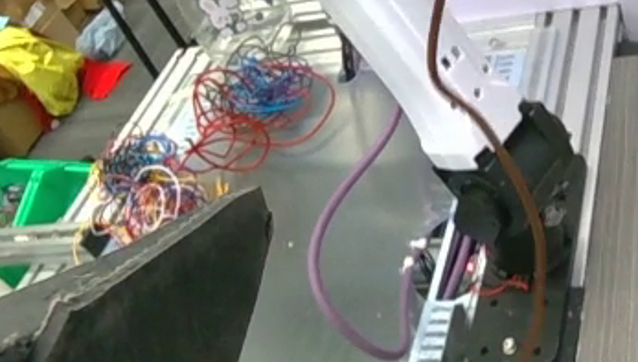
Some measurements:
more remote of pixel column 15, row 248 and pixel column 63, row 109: pixel column 63, row 109
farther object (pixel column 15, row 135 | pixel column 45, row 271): pixel column 15, row 135
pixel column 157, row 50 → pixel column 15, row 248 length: 1.8 metres
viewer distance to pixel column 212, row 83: 0.9 metres
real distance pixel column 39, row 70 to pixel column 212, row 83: 2.0 metres
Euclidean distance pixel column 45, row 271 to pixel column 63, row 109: 2.1 metres
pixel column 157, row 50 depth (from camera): 2.7 metres
